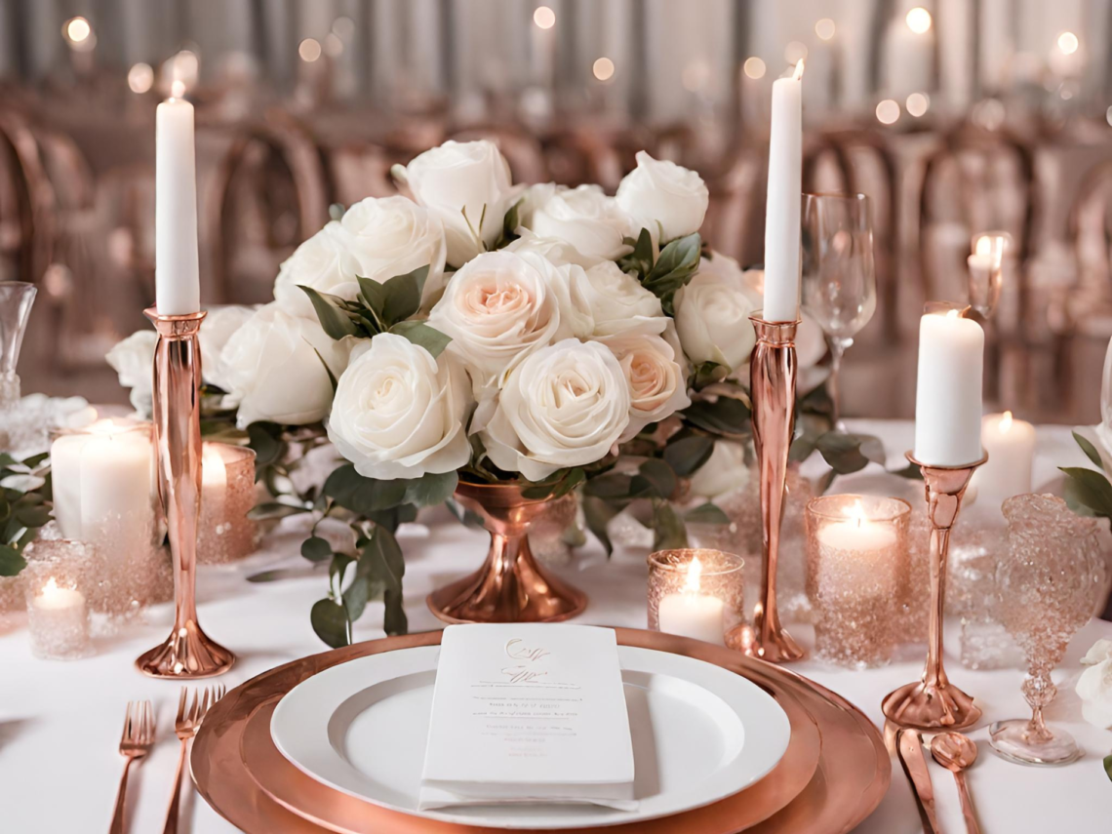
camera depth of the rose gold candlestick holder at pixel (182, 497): 116.0cm.
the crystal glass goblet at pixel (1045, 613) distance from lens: 107.5cm.
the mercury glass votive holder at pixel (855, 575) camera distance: 114.8cm.
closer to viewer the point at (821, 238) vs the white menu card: The white menu card.
